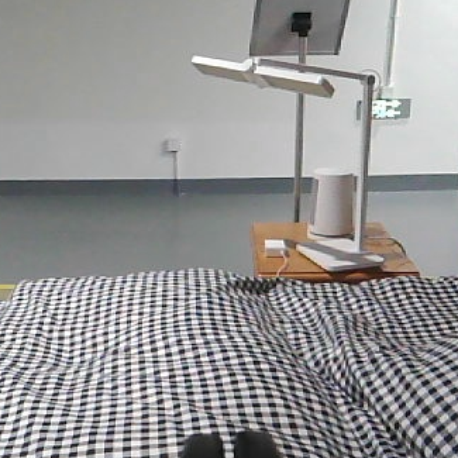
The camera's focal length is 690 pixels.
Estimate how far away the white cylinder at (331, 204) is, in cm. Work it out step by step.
Real size ≈ 18.5 cm
Edges: (330, 236), (333, 169)
Apparent size = √((333 − 330)² + (236 − 169)²) = 67 px
Distance from the camera = focal length × real size ÷ apparent size = 690 × 18.5 ÷ 67 = 190.5 cm
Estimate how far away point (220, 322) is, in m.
1.177
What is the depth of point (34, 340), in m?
1.206
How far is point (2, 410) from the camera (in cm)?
94.0
